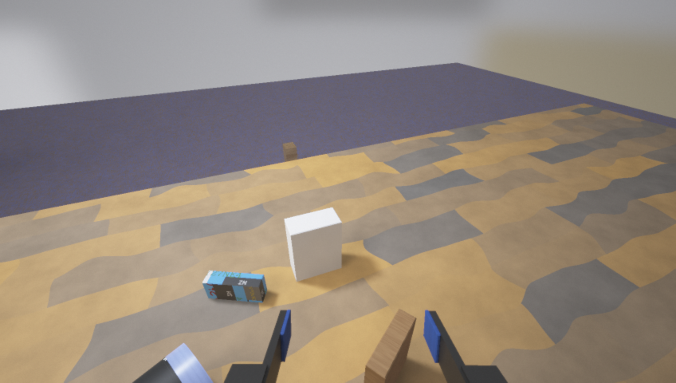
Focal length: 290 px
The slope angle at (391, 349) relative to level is 0 degrees.
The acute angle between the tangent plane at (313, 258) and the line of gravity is 0 degrees.
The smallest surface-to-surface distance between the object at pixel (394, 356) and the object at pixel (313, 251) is 12cm.
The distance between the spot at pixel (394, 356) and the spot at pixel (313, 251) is 16cm.
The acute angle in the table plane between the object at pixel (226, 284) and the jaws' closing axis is 5 degrees.
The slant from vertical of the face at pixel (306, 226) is 89 degrees.
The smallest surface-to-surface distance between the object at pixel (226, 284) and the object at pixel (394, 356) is 15cm.
